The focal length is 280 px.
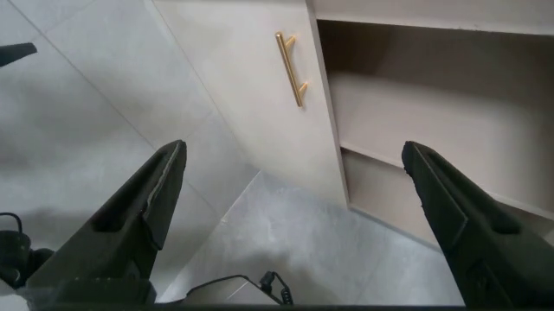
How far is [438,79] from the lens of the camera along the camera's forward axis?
0.676 meters

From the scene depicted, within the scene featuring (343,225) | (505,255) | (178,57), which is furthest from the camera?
(343,225)

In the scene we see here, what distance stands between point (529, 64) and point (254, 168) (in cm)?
88.1

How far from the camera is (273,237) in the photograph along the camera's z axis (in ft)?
3.296

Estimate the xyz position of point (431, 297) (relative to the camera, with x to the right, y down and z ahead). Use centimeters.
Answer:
(42.5, 38.7, 76.2)

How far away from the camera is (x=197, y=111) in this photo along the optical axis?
0.840 m

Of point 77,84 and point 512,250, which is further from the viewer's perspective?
point 77,84

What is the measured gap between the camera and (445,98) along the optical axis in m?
0.639

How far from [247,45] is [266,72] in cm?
6.2

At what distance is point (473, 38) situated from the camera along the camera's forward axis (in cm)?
71.0

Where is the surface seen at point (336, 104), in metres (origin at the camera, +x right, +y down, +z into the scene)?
(0.156, -0.132, 0.721)

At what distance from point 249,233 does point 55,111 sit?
2.281ft

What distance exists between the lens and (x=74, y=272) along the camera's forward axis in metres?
0.062

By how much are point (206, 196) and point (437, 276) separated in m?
0.759

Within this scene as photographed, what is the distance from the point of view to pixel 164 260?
3.139 feet

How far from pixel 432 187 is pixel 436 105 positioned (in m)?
0.632

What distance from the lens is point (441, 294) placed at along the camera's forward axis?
758mm

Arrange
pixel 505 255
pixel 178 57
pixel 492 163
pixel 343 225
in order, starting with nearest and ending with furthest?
pixel 505 255, pixel 492 163, pixel 178 57, pixel 343 225

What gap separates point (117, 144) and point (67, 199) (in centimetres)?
16.9

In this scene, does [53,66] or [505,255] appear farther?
[53,66]

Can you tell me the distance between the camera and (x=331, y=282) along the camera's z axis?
0.862m

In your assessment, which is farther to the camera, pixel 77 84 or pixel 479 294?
pixel 77 84

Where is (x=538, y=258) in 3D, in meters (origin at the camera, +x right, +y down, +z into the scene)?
(0.061, 0.024, 0.065)
